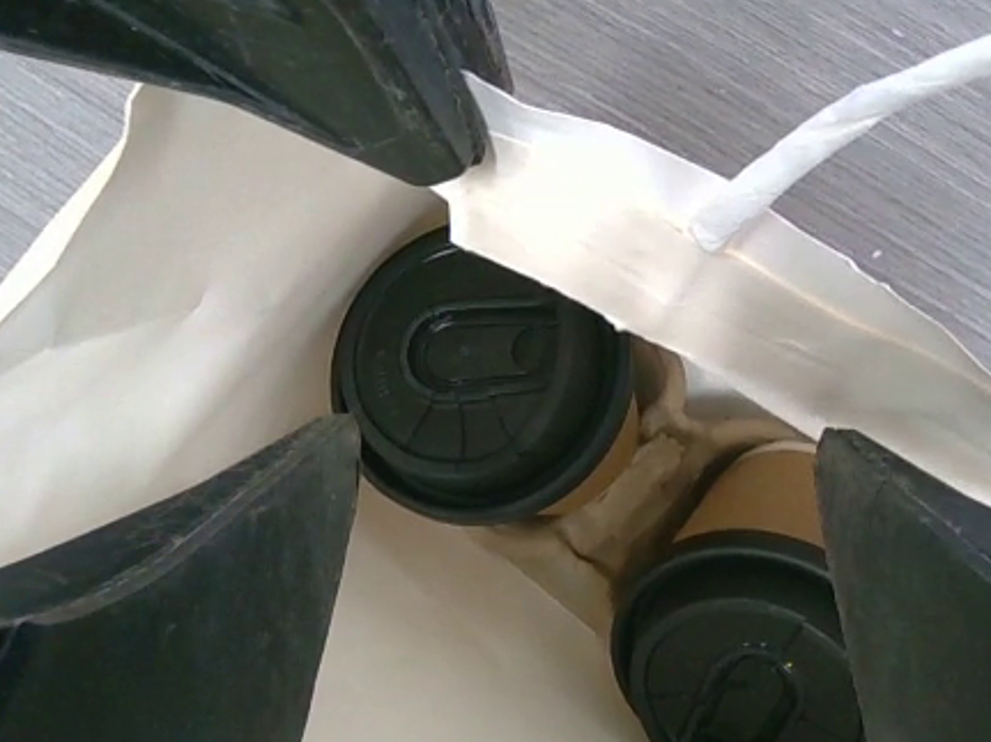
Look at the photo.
(1) Is the black lid at pixel (486, 387) on the gripper's right or left side?
Solution: left
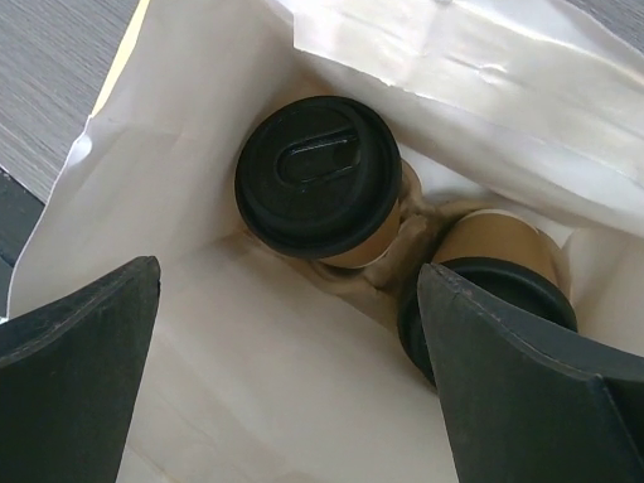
(2) Is the black lid at pixel (320, 170) on the gripper's right or left side?
Solution: right
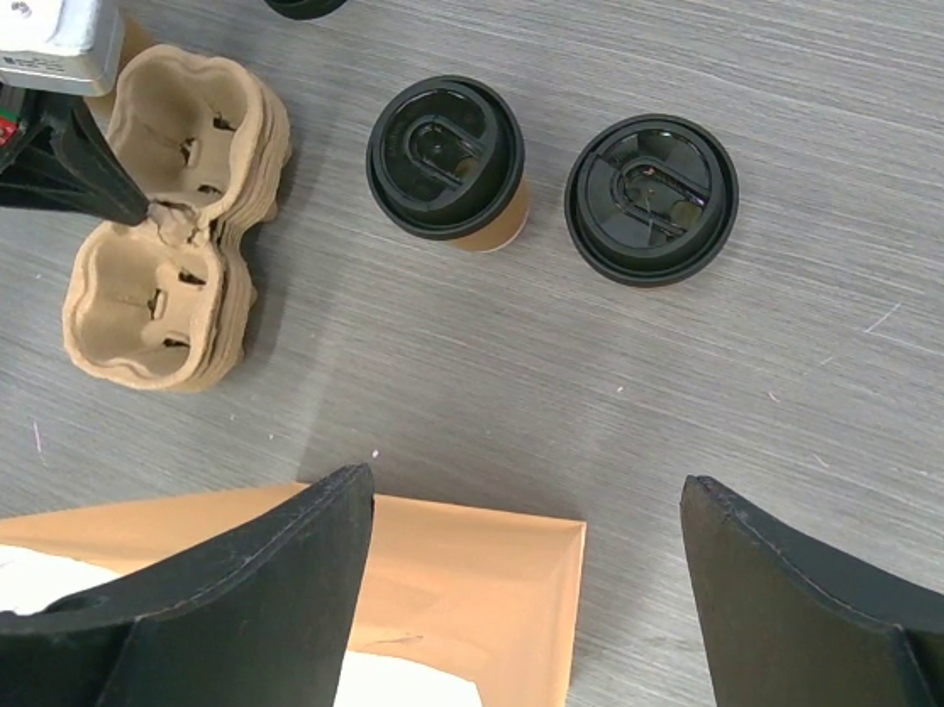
(3) Is the black-lidded coffee cup at pixel (444, 144) on the gripper's right or left side?
Solution: left
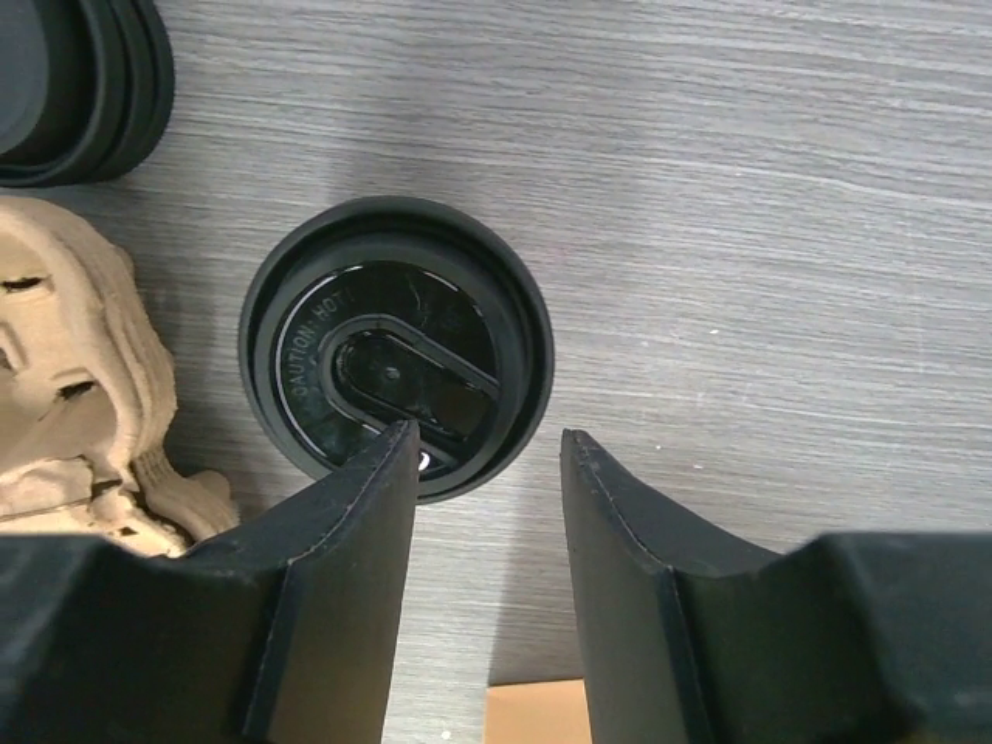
(4) Is the black lid at pixel (391, 310) on the gripper's right or left side?
Solution: left
